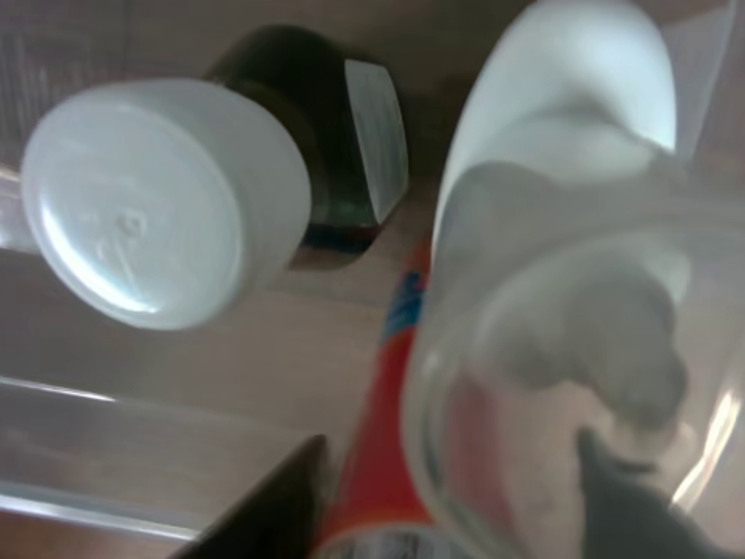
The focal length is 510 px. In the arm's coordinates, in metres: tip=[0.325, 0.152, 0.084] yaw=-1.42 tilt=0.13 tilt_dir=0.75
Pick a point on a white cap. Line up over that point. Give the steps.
White cap: at (166, 180)
Spot straight below the gripper: (453, 290)
Gap right in the image ≈ -0.028 m
Gap up in the image ≈ 0.055 m
Image right, in the arm's axes = (cos(yaw), sin(yaw)) = (cos(-1.42), sin(-1.42)) = (0.150, -0.989)
Image up, in the arm's axes = (-sin(yaw), cos(yaw)) = (0.989, 0.150)
Move = gap right × image right + gap up × image up = -0.028 × (0.150, -0.989) + 0.055 × (0.989, 0.150) = (0.050, 0.036) m
Target = tip + move = (0.325, 0.152) + (0.050, 0.036) = (0.375, 0.188) m
Length of the move = √(0.050² + 0.036²) = 0.062 m
Already lined up (within 0.02 m)? 0.062 ≥ 0.02, so no
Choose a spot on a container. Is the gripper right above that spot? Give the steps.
Container: at (118, 427)
Spot straight below the gripper: (453, 290)
Gap right in the image ≈ -0.146 m
Gap up in the image ≈ -0.070 m
Image right, in the arm's axes = (cos(yaw), sin(yaw)) = (cos(-1.42), sin(-1.42)) = (0.150, -0.989)
Image up, in the arm's axes = (-sin(yaw), cos(yaw)) = (0.989, 0.150)
Move = gap right × image right + gap up × image up = -0.146 × (0.150, -0.989) + (-0.070) × (0.989, 0.150) = (-0.091, 0.134) m
Target = tip + move = (0.325, 0.152) + (-0.091, 0.134) = (0.234, 0.286) m
Length of the move = √((-0.091)² + 0.134²) = 0.162 m
Lined up (within 0.02 m)? 0.162 ≥ 0.02, so no
